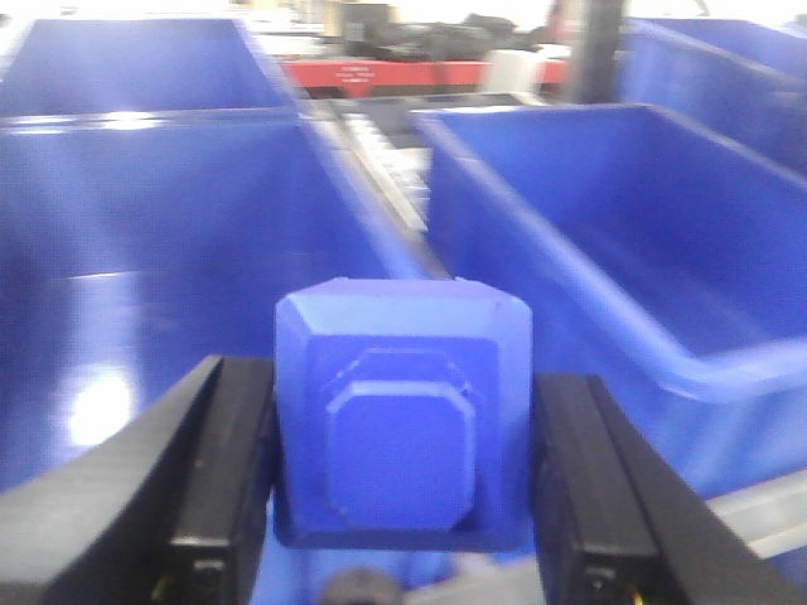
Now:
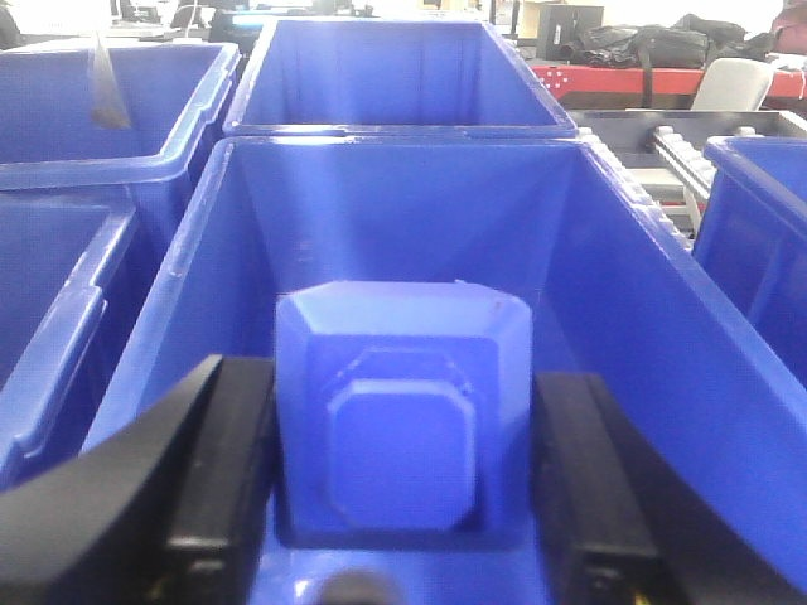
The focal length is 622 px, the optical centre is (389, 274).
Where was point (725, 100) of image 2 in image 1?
[501, 86]
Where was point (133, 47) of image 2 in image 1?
out of view
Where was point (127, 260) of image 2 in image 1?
out of view
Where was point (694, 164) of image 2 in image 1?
hidden
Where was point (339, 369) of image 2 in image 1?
moved
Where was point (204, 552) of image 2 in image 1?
on the gripper
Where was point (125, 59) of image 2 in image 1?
out of view
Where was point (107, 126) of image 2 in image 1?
out of view
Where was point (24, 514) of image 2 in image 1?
on the gripper
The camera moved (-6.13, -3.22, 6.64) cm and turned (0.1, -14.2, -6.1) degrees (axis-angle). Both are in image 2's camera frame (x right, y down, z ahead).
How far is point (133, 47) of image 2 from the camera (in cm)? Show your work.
Same point in image 1: out of view, so can't triangulate
Estimated depth ≈ 75.0 cm
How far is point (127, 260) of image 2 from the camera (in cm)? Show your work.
Same point in image 1: out of view, so can't triangulate
Estimated depth ≈ 46.7 cm
